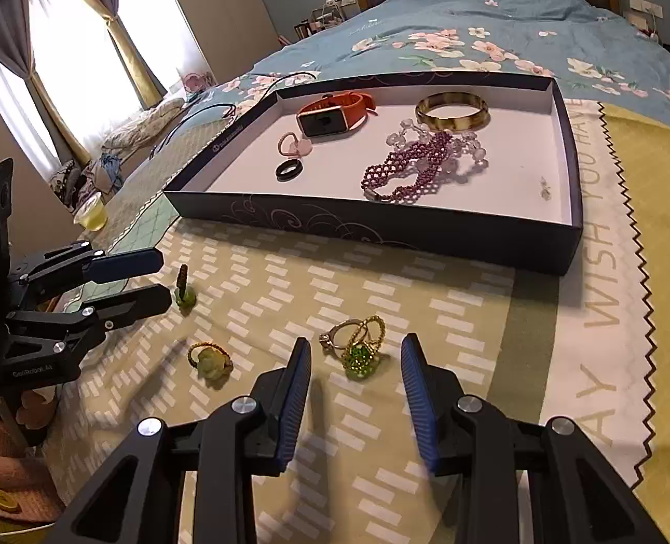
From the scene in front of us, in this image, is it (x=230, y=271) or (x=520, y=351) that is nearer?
(x=520, y=351)

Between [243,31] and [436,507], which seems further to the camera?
[243,31]

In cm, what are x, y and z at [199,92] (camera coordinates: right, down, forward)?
(-110.0, -141.5, 208.2)

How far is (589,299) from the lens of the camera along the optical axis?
11.0cm

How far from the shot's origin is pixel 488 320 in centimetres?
12.4

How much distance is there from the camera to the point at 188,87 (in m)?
2.092

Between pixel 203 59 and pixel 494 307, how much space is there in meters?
2.686

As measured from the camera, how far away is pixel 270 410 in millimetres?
81

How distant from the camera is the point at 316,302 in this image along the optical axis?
0.161 m

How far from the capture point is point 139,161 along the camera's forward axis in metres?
1.786

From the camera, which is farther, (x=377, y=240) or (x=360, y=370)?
(x=377, y=240)

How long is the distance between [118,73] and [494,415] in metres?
2.871

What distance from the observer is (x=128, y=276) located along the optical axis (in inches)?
7.42

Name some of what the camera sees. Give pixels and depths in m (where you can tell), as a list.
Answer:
- tray [378, 225]: 0.157 m
- silver ring [335, 337]

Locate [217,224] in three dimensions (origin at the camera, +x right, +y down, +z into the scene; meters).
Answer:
(-0.094, -0.037, 0.240)

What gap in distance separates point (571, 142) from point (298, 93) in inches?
11.43

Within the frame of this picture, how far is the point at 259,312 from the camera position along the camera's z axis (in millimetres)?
169

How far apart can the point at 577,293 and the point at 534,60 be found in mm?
684
